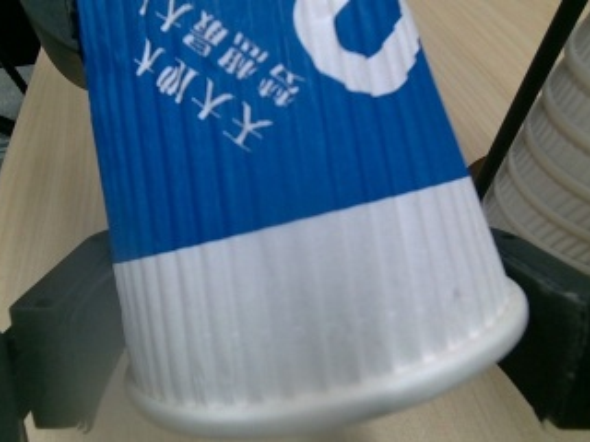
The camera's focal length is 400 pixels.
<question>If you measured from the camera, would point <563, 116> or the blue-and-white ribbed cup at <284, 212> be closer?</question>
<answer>blue-and-white ribbed cup at <284, 212></answer>
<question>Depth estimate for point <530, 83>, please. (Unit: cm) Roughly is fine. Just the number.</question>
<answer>14</answer>
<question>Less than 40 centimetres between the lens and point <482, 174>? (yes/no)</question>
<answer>Yes.</answer>
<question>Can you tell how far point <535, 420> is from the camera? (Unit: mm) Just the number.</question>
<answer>149</answer>
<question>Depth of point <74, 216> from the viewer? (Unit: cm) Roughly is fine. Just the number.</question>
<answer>21</answer>
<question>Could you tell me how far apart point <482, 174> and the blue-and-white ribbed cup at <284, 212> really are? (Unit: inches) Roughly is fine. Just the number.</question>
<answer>6</answer>
